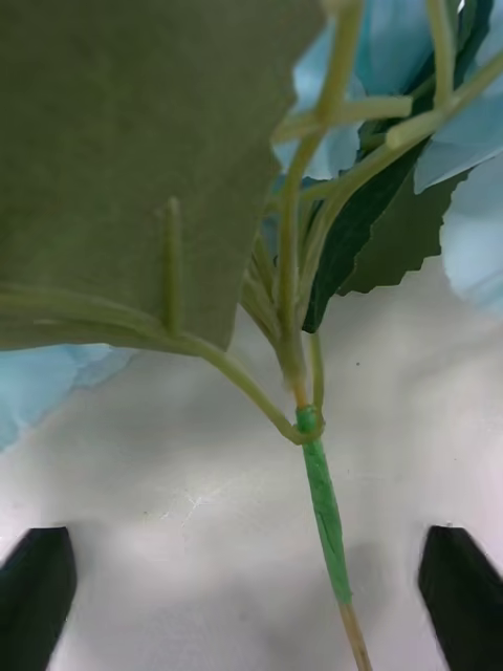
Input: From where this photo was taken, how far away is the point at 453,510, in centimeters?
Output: 12 cm
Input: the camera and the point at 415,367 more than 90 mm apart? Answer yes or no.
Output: yes
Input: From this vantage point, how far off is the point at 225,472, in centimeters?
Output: 11 cm
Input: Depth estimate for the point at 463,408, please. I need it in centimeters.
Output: 12 cm
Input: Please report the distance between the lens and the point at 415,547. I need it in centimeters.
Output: 12 cm
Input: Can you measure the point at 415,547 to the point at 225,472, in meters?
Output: 0.06 m
